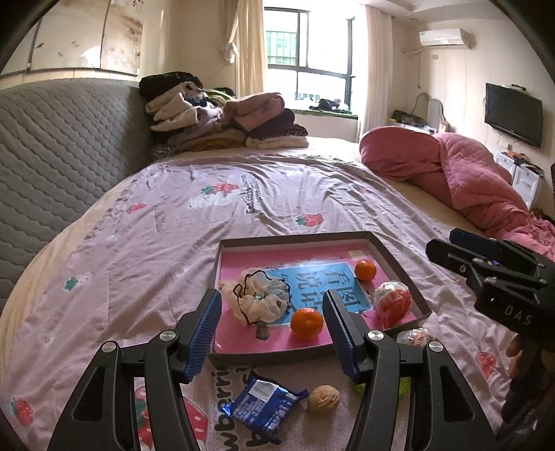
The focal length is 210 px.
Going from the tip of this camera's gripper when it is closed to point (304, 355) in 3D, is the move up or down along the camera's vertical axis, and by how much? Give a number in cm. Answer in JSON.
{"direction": "down", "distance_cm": 9.8}

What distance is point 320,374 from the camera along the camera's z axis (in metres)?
0.208

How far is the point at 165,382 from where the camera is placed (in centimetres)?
5.1

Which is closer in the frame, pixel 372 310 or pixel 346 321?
pixel 346 321

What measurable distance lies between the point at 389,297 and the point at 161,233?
45.2cm

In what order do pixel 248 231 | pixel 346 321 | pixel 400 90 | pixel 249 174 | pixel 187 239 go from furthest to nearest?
1. pixel 400 90
2. pixel 249 174
3. pixel 248 231
4. pixel 187 239
5. pixel 346 321

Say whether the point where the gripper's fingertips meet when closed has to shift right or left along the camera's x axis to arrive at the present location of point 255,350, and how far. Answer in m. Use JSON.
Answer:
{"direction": "left", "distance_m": 0.023}

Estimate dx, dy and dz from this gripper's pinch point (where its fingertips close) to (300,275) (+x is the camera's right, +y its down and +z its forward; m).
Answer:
(0.043, 0.027, 0.217)

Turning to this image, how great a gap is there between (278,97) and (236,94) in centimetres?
154.4

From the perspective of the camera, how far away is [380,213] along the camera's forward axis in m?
0.532

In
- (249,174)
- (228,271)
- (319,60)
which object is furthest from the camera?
(319,60)

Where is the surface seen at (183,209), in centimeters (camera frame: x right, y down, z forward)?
(-23.9, -7.6, 52.4)

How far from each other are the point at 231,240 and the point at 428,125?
3.489m

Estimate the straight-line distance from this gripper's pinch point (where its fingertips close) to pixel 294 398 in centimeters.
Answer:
12.7

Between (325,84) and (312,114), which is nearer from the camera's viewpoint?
(312,114)

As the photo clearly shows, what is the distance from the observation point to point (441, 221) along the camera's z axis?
52.9 centimetres

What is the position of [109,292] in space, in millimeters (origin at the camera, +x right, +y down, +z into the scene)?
(-285, 95, 281)

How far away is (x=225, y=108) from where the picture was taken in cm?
110.4

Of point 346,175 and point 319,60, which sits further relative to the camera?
point 319,60

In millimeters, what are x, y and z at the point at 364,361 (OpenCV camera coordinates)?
(34, 47, 66)

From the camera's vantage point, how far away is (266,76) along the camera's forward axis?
2.044 metres

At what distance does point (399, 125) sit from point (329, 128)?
40.79 inches

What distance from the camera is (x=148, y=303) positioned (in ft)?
0.911

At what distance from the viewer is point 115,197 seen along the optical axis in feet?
1.944

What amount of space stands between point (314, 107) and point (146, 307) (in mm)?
3180

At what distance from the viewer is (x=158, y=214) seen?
19.73 inches

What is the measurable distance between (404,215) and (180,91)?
4.422ft
